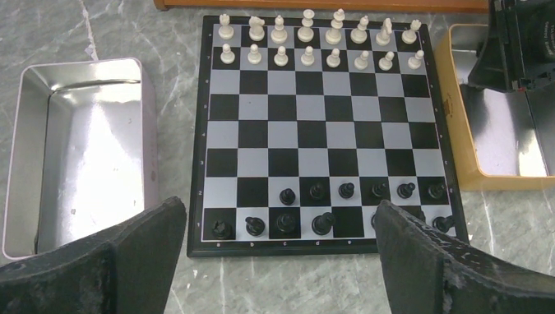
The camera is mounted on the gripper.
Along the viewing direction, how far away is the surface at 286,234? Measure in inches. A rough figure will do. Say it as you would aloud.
fourteen inches
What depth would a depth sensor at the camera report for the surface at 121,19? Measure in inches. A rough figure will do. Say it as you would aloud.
eighteen inches
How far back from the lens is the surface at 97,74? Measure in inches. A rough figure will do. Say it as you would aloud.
fifteen inches
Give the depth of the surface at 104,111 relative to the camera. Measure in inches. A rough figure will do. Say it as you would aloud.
sixteen inches
